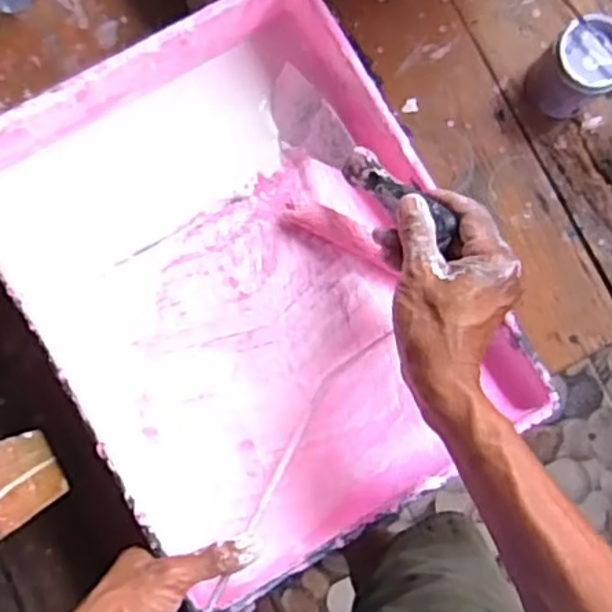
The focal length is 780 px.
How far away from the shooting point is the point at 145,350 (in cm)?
53.9

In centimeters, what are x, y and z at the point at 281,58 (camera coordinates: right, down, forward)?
(-1.9, -18.8, 58.9)

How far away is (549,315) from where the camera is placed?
0.62 m

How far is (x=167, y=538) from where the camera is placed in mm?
510

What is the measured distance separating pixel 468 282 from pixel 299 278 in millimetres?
159

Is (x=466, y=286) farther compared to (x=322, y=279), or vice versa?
(x=322, y=279)

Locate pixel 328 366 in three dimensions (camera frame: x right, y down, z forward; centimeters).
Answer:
(1.5, 4.2, 54.3)

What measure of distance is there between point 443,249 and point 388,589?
36.2 cm

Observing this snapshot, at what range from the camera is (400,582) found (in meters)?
0.69

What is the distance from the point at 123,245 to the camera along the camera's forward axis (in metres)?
0.56

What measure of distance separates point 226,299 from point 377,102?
172mm

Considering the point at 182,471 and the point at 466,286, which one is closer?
the point at 466,286

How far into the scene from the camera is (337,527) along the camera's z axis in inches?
20.46

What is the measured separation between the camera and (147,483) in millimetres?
517

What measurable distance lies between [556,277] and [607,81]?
0.492ft

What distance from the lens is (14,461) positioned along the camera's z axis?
43.9 cm

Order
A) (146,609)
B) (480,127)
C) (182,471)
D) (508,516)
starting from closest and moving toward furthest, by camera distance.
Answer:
(508,516) < (146,609) < (182,471) < (480,127)

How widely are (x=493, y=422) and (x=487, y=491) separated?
3.6 centimetres

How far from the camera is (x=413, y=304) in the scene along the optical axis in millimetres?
435

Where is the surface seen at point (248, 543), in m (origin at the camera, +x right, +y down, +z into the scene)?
(-0.036, 0.147, 0.479)

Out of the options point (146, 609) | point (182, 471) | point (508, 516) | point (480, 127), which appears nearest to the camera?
point (508, 516)

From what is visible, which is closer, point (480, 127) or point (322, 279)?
point (322, 279)

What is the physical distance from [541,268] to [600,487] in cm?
89.1
